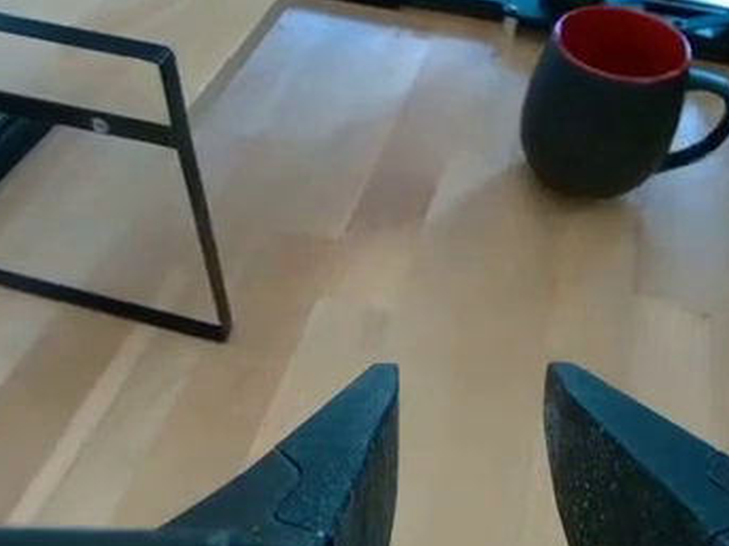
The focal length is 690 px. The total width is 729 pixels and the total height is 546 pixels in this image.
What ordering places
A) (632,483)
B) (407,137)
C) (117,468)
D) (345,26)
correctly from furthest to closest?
1. (345,26)
2. (407,137)
3. (117,468)
4. (632,483)

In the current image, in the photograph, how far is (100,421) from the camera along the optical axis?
1.204ft

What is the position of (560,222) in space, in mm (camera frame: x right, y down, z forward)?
(136, -35, 470)

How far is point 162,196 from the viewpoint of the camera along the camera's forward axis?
0.48 metres

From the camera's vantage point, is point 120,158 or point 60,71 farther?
point 120,158

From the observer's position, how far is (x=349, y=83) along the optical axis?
22.72 inches

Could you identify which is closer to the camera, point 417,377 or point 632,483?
point 632,483

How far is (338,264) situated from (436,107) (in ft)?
0.62

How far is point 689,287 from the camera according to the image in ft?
1.42

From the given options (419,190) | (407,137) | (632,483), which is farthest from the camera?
(407,137)

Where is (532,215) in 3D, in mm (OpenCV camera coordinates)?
(118, -40, 475)

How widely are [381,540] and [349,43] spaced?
0.58m

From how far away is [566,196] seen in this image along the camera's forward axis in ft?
1.60

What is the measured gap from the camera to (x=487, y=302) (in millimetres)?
423

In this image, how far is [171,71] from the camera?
27.3cm

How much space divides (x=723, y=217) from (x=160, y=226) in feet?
1.28

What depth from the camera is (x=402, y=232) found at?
46.2cm

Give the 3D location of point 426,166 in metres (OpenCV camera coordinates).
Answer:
(0.047, -0.079, 0.509)

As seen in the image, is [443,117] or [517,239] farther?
[443,117]

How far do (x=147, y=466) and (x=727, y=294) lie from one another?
1.183 feet

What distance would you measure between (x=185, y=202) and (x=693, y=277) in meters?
0.34

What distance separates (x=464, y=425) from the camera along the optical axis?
1.202ft

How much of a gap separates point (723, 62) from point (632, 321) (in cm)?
34.2
